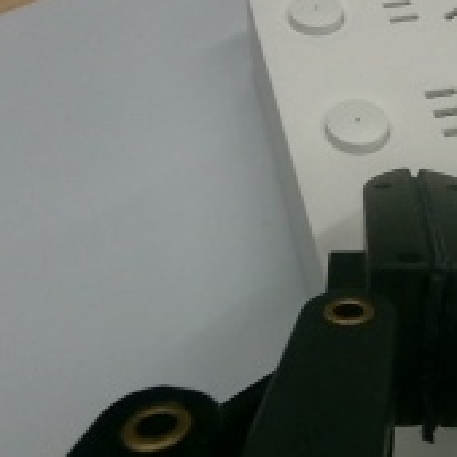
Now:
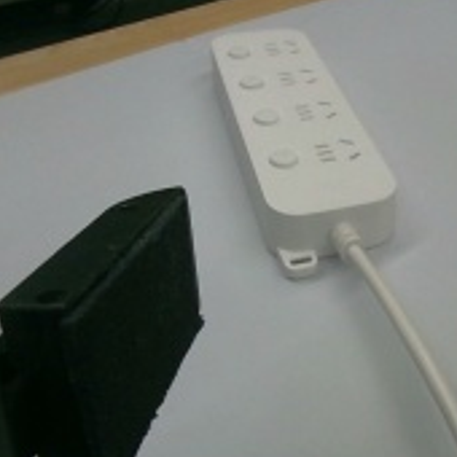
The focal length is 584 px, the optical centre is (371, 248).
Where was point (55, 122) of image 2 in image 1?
out of view
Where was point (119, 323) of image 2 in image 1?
on the gripper
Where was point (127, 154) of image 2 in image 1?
[47, 303]
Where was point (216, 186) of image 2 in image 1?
hidden
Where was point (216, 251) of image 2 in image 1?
out of view
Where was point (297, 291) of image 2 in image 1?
out of view
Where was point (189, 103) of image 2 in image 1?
[198, 127]
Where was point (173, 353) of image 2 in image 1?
on the gripper
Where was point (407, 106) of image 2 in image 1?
out of view
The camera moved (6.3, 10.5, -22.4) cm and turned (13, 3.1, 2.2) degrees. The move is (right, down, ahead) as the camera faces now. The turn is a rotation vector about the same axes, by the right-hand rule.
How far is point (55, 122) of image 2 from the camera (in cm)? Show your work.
Match in image 1: out of view, so can't triangulate
Depth by eye ≈ 37.6 cm
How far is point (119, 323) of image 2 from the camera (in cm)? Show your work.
Match in image 1: it moves with the camera, so can't triangulate
Depth by eye ≈ 7.7 cm
